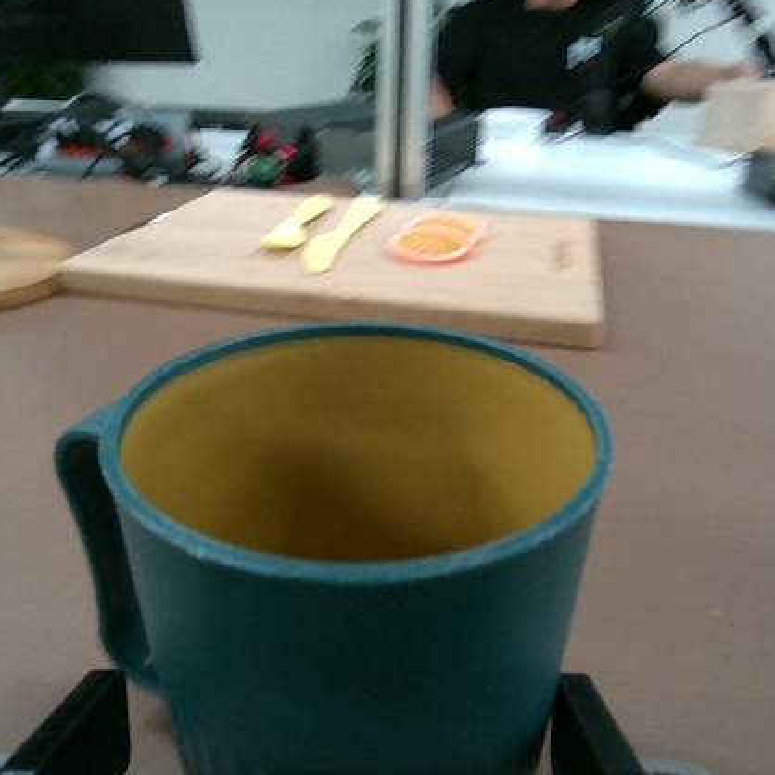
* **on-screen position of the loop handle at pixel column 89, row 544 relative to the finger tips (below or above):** Above.
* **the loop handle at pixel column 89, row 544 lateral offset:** Left: 0.053 m.
